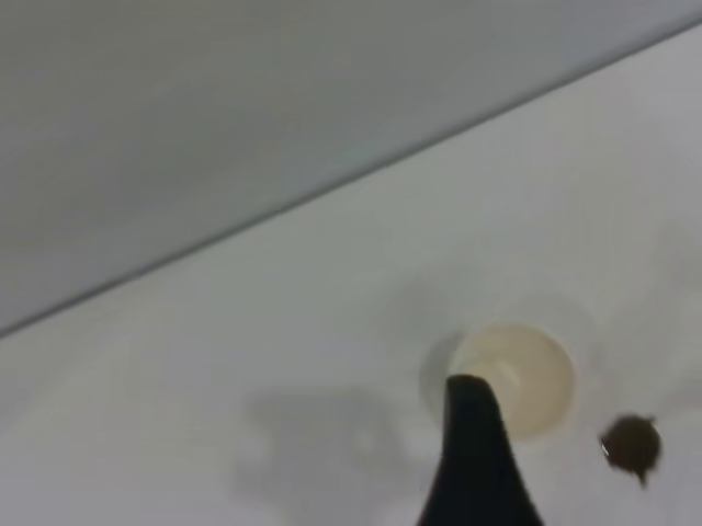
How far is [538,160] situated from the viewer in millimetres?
635

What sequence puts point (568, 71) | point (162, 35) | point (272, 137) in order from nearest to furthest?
1. point (162, 35)
2. point (272, 137)
3. point (568, 71)

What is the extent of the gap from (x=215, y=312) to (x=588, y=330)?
33.6 centimetres

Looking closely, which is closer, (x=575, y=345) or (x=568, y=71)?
(x=575, y=345)

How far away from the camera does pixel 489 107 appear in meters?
0.65

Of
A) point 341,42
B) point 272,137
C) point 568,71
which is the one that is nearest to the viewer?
point 341,42

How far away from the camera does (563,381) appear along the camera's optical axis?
587 millimetres

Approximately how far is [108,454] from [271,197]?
270 millimetres

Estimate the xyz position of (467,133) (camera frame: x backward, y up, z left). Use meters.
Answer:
(-0.644, 0.132, -0.104)

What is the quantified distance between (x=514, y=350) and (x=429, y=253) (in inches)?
4.55

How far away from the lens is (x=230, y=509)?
1.922 ft

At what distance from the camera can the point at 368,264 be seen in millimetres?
621

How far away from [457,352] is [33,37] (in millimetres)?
404

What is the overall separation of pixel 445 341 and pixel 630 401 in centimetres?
16.5

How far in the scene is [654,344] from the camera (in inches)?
23.41

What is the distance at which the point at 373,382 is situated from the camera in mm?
603

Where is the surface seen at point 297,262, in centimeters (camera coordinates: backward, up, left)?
(-62.4, 0.8, 5.7)

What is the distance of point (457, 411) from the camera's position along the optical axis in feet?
0.35

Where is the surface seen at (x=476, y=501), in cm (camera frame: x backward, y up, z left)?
(-8.2, -2.8, -1.4)

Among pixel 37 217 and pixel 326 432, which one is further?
pixel 326 432

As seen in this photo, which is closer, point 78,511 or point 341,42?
point 341,42

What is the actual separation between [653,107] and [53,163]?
0.52 m

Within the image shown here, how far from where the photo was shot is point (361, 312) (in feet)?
2.01
